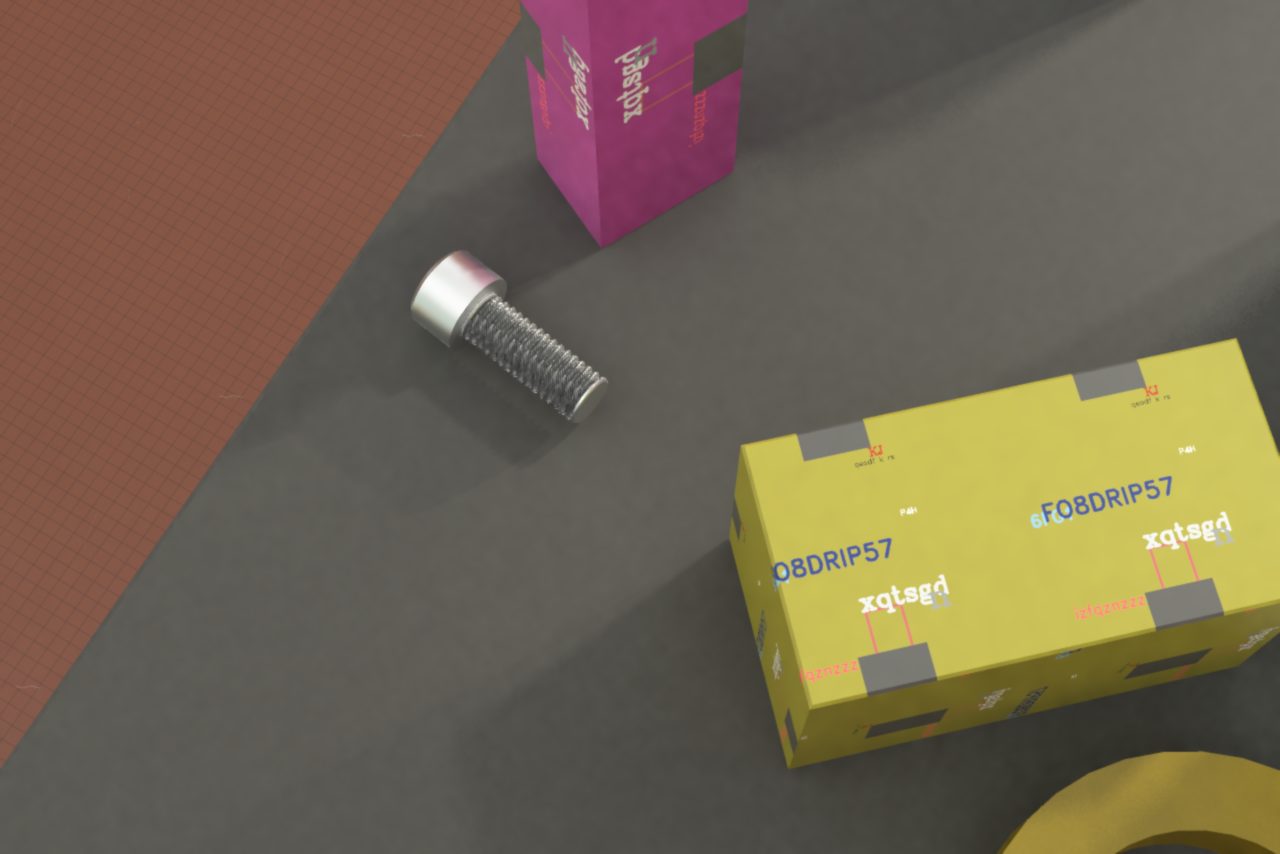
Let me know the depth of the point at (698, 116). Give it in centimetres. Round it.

53 cm

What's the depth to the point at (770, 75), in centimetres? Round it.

58 cm

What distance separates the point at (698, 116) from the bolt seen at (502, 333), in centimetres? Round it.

8 cm

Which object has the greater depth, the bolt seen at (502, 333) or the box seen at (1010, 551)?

the bolt

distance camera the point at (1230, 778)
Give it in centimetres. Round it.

48 cm

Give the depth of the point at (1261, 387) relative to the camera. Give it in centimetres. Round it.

55 cm

